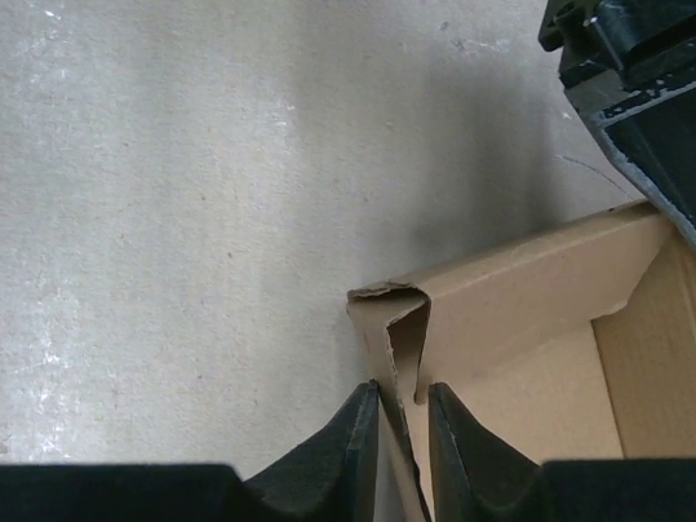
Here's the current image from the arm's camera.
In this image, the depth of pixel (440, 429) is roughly 10.4 cm.
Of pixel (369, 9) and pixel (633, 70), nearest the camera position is pixel (633, 70).
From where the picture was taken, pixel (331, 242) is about 19.0 cm away.
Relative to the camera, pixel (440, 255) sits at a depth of 19.5 cm.
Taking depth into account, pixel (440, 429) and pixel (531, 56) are 15.1 cm apart.
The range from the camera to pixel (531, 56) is 19.9 cm.
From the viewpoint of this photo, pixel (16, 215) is 17.9 cm away.
